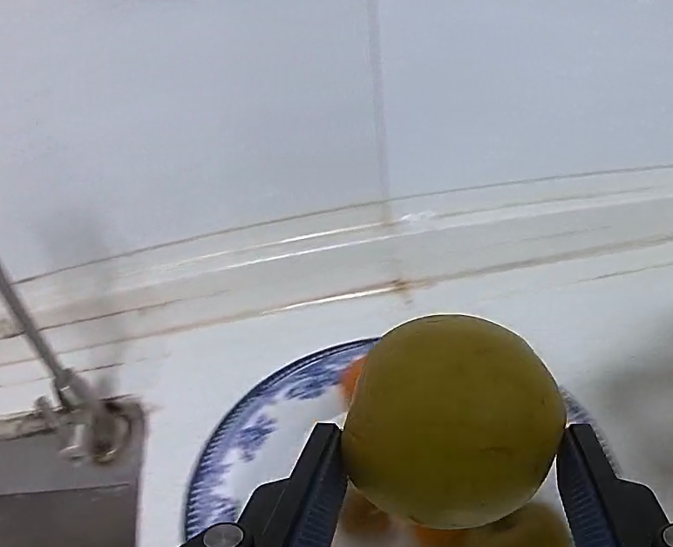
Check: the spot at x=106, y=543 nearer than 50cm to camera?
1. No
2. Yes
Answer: 2
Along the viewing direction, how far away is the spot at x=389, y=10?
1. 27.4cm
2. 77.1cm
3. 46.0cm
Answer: 1
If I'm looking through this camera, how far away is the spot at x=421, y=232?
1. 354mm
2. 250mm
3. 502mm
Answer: 1
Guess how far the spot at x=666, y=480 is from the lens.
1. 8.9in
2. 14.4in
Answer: 1
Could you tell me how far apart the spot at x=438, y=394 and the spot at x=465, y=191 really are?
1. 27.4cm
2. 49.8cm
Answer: 1
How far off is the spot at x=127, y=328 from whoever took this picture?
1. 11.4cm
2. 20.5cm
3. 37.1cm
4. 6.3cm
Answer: 3
